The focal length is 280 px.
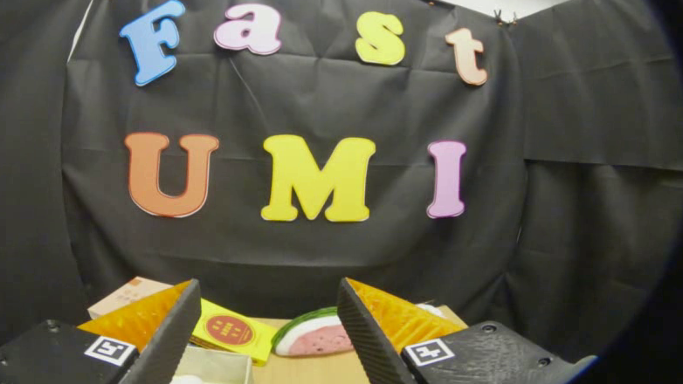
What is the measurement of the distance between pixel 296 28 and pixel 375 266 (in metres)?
1.163

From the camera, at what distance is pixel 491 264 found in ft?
3.504

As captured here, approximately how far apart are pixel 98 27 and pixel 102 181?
1.015 m

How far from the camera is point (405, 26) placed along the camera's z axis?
1.084 metres

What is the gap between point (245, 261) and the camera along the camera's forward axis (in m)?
0.912

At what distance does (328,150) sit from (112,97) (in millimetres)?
963

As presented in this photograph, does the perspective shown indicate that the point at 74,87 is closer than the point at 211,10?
Yes

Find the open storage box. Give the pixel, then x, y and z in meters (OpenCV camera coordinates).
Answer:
(215,366), at (-0.216, 0.417, 0.412)

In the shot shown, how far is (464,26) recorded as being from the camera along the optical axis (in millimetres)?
1070

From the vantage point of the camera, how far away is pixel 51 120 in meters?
0.652

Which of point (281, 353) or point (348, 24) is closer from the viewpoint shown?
point (281, 353)

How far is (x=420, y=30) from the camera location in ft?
3.563

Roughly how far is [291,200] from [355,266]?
36.0 centimetres

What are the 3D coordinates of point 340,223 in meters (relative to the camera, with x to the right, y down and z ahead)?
(-0.002, 0.128, 0.983)

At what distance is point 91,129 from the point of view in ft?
2.532

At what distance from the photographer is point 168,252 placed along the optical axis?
0.853 m

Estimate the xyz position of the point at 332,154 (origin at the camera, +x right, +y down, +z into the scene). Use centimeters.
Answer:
(-3.0, -15.1, 97.5)
